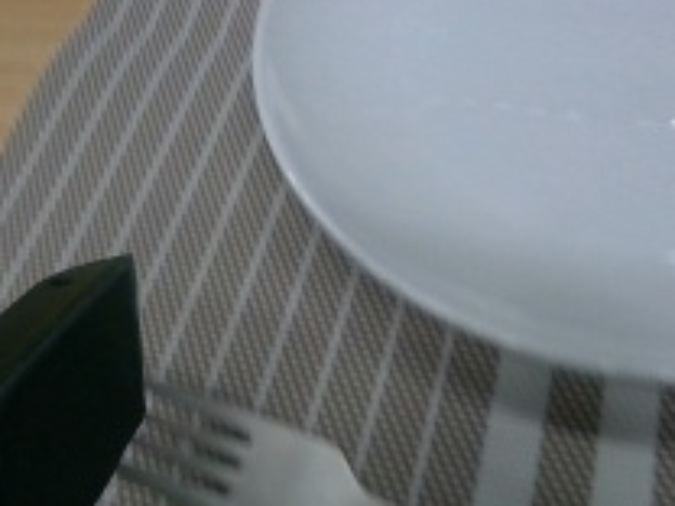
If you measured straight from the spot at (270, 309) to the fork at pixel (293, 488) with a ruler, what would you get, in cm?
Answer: 4.4
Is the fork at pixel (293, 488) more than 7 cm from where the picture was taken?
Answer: Yes.
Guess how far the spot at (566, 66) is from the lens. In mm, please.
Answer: 194
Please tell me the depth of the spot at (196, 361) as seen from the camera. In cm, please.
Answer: 16.6
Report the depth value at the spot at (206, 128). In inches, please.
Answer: 8.0
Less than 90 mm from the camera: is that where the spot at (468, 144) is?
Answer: No.
